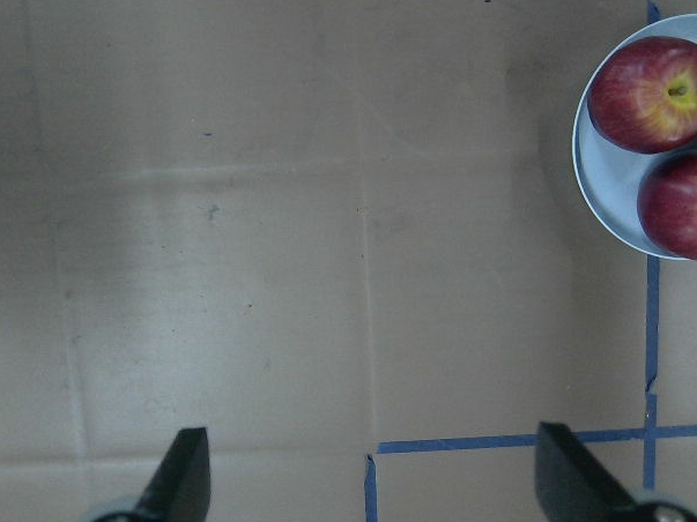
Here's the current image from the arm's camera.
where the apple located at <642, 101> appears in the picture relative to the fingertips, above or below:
above
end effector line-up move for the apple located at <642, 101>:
right by 19.2 cm, then up by 13.0 cm
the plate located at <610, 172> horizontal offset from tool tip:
right by 20.5 cm
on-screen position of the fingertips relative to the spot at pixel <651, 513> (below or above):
above
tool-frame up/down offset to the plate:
up by 8.5 cm
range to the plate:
41.6 cm
